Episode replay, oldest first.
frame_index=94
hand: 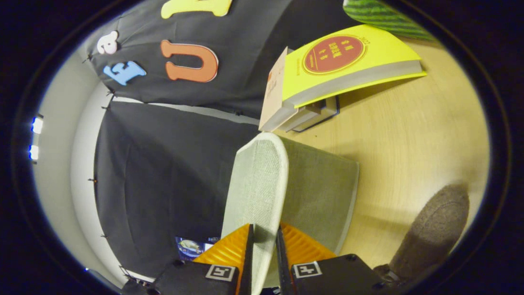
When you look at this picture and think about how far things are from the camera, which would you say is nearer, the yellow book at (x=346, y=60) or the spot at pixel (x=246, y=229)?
the spot at pixel (x=246, y=229)
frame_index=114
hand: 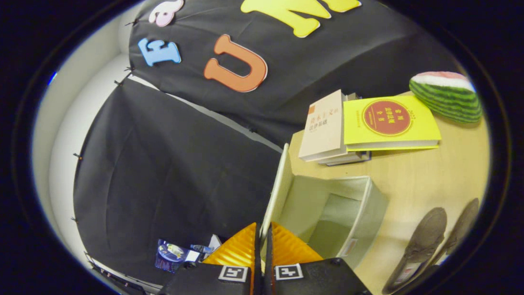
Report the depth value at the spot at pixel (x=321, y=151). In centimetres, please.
42.6 cm
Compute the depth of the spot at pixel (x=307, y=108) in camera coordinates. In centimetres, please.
72.2 cm
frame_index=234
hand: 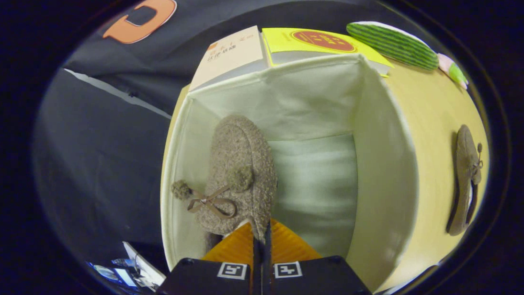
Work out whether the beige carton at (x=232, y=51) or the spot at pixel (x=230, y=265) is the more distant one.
the beige carton at (x=232, y=51)
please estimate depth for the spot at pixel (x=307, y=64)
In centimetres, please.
11.3 cm
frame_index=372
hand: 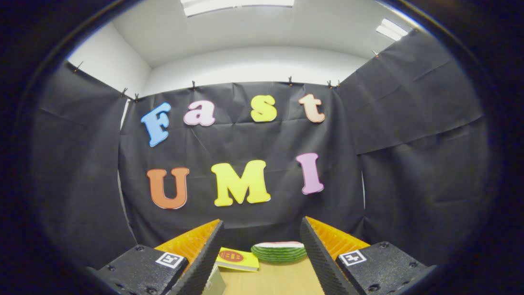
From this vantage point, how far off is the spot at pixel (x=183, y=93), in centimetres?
127.2 cm
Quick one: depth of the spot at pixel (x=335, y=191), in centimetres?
101.9 cm
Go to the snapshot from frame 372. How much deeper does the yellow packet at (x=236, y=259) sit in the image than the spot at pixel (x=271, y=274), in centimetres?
9.5 cm
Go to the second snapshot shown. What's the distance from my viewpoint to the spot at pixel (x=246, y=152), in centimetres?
105.8 cm
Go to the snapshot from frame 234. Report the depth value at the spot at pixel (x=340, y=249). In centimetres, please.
17.7 cm
